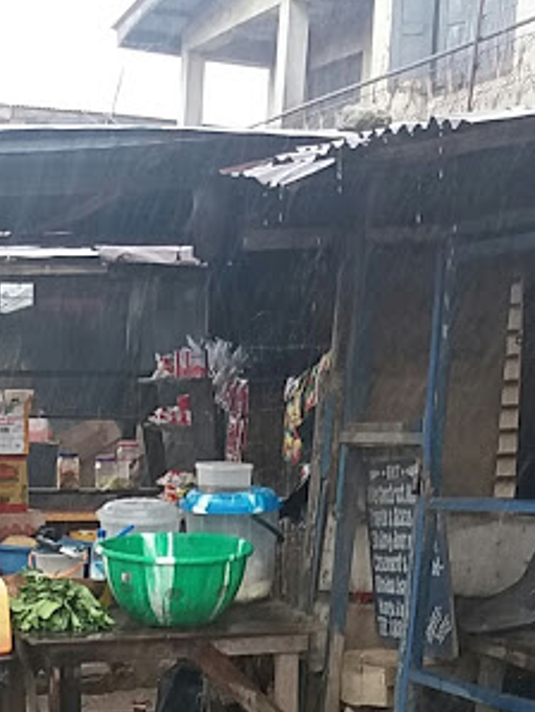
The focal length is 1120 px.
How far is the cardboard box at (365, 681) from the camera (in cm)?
549.2
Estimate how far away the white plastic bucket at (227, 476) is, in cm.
630.9
